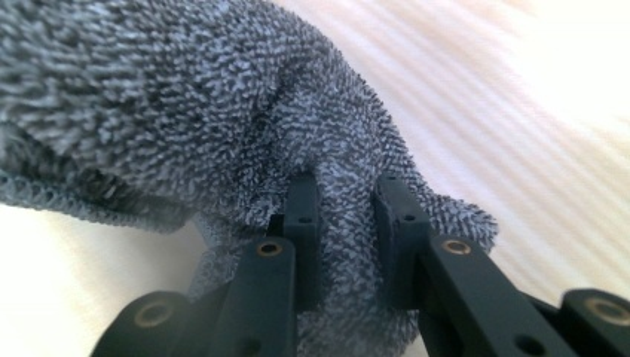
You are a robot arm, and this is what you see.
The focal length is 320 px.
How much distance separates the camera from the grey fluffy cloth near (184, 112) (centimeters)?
7.7 cm.
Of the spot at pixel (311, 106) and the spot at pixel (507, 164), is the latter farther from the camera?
Yes.
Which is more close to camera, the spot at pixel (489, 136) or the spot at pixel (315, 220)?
The spot at pixel (315, 220).
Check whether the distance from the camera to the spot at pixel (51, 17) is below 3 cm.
No.
